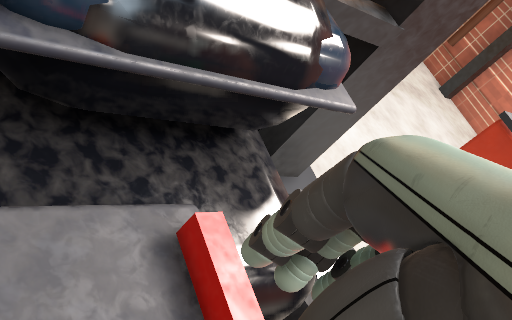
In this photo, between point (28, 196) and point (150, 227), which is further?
point (28, 196)

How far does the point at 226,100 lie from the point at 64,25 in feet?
1.25

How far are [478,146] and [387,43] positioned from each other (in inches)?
79.00

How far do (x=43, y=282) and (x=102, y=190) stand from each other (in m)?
0.36

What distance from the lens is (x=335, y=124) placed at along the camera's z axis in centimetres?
225.7

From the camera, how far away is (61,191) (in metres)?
0.95

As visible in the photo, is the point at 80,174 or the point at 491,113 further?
the point at 491,113

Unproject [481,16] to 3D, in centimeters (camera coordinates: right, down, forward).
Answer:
(242.9, -154.6, 510.7)

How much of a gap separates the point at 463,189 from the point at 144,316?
0.70 meters

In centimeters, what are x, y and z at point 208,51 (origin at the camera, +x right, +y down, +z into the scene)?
(-9.5, -21.7, 94.8)

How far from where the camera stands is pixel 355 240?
0.723ft

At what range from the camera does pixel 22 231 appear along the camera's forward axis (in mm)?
691

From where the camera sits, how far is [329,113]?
214.8 centimetres

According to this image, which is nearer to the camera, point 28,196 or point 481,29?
point 28,196

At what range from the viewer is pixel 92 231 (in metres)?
0.76

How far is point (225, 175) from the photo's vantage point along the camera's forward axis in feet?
4.16

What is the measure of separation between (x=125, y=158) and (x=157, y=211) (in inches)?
11.22

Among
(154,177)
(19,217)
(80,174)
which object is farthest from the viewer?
(154,177)

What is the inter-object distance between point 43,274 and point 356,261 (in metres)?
0.58

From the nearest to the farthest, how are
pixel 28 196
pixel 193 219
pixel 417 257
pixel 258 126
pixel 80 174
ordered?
pixel 417 257 < pixel 193 219 < pixel 28 196 < pixel 80 174 < pixel 258 126

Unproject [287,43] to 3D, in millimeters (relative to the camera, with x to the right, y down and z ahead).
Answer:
(71, -264, 1075)

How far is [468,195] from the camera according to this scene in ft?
0.30

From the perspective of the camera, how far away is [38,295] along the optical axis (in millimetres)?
650
